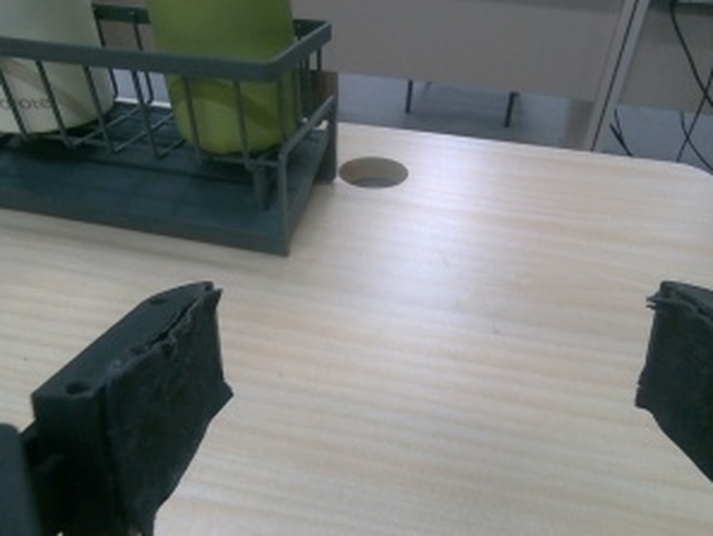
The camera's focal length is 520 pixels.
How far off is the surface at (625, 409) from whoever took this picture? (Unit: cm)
Maybe 21.4 cm.
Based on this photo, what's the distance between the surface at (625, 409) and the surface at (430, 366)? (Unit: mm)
Just about 84 mm.
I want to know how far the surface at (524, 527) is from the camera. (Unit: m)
0.175 m or so.
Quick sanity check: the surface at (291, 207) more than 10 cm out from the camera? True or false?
true
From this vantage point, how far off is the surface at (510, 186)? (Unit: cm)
The surface at (510, 186) sits about 37.2 cm away.
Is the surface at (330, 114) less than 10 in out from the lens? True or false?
false
